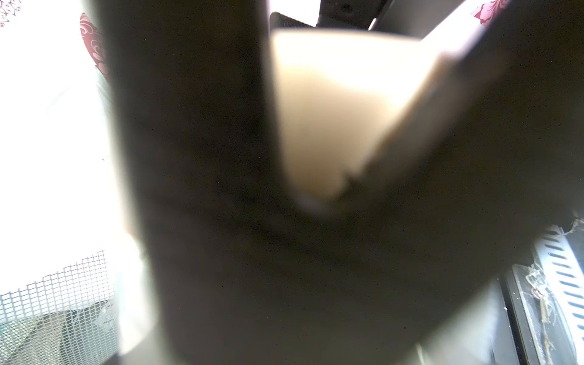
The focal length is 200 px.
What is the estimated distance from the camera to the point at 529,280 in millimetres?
252

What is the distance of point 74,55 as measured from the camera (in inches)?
17.82
